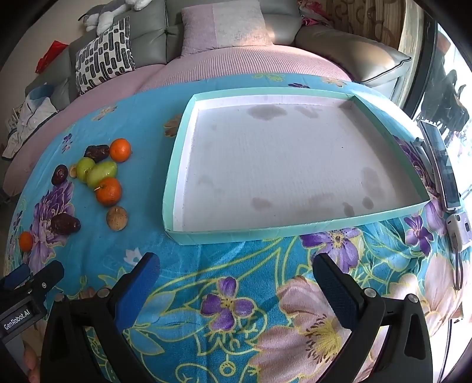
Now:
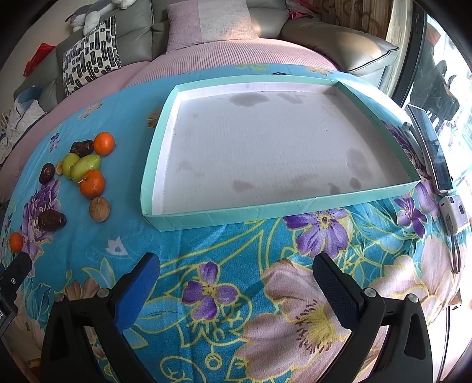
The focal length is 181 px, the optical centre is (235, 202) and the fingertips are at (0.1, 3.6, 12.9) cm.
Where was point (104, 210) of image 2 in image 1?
[122, 220]
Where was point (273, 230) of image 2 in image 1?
[289, 248]
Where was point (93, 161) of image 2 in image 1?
[109, 168]
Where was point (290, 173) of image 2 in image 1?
[307, 192]
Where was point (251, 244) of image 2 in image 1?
[268, 261]
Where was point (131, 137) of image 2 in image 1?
[149, 146]
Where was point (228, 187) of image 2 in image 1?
[248, 204]
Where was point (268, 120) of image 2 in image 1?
[286, 135]
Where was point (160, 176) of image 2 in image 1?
[180, 189]
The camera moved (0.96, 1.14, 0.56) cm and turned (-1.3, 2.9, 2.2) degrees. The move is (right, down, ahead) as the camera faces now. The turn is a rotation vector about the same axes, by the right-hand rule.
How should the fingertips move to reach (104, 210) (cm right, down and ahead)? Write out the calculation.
Same point in image 1: (122, 220)
Lens distortion: too large to triangulate
Depth: about 15.0 cm
Right of the camera: about -13.3 cm
Down from the camera: about 0.8 cm
From the fingertips = (right, down, depth) - fingertips = (-13.3, 0.8, 15.0) - (0.1, 3.6, 12.9) = (-13.4, -2.8, 2.1) cm
Is that point where the fingertips would close? no
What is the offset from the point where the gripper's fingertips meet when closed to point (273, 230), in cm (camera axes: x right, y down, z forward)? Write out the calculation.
Same point in image 1: (289, 248)
Lens distortion: too large to triangulate
Depth: about 14.3 cm
Right of the camera = (x - centre x) * depth / focal length = (273 - 235) * 14.3 / 181 = 3.0 cm
Down from the camera = (y - centre y) * depth / focal length = (230 - 202) * 14.3 / 181 = 2.2 cm
From the fingertips = (right, down, depth) - fingertips = (3.0, 2.2, 14.3) - (0.1, 3.6, 12.9) = (2.9, -1.4, 1.4) cm
Is that point where the fingertips would close? no
